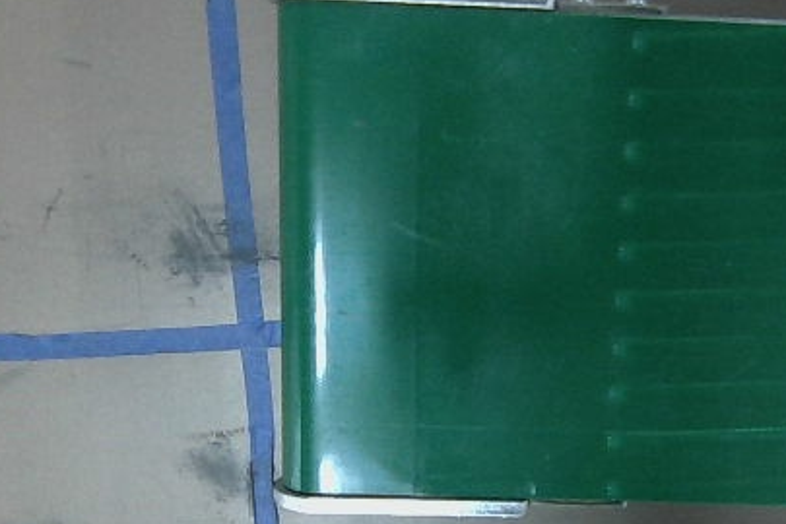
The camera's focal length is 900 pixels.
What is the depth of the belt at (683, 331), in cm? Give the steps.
True size ~ 14.9 cm
Opposite edges: (683, 18), (683, 501)
Size in the image = 501 - 18 = 483 px
Depth = focal length * true size / size in the image = 900 * 14.9 / 483 = 27.8 cm
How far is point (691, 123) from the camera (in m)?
0.268
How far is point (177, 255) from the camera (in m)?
0.342
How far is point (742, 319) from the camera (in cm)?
28.1
